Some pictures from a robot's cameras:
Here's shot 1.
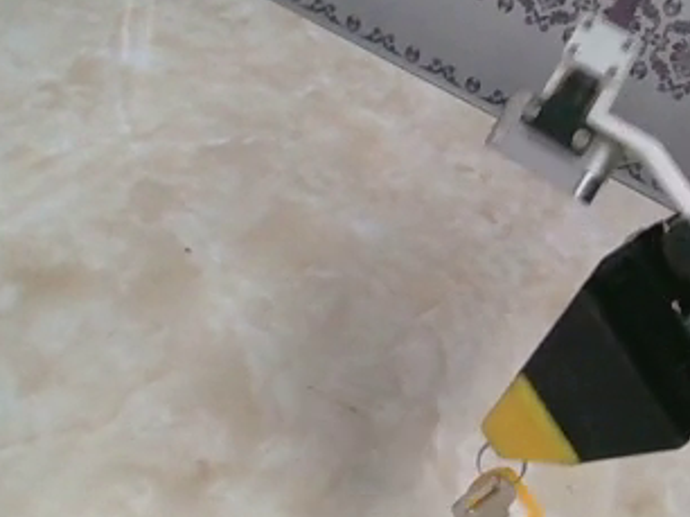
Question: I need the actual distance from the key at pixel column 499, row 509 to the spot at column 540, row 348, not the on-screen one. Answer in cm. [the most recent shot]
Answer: About 7.9 cm

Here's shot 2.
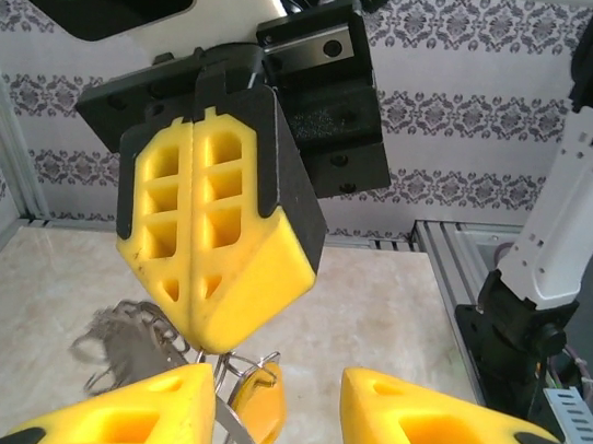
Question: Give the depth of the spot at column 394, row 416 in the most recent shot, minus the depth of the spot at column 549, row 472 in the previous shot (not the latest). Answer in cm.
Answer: -36.1 cm

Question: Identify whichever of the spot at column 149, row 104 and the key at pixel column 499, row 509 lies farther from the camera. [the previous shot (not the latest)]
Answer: The spot at column 149, row 104

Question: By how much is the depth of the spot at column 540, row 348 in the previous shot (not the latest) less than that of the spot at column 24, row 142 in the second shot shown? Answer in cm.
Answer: 45.3 cm

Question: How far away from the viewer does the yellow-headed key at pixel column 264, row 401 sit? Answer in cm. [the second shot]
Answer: About 14.0 cm

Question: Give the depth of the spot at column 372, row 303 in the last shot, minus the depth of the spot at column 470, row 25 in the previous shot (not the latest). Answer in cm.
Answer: -10.4 cm

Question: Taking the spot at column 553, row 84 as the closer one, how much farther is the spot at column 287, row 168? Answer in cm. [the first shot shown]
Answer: About 28.2 cm

